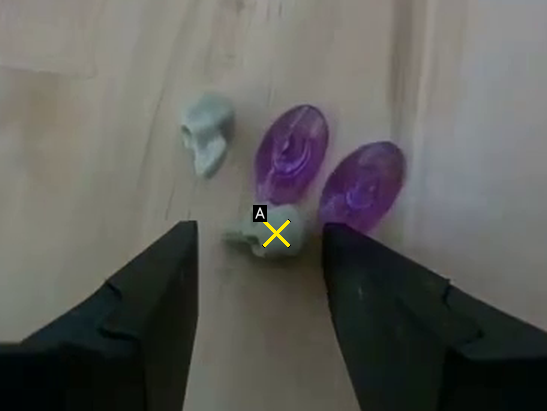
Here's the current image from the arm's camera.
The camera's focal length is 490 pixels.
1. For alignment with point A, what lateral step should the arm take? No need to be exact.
right: 3 mm
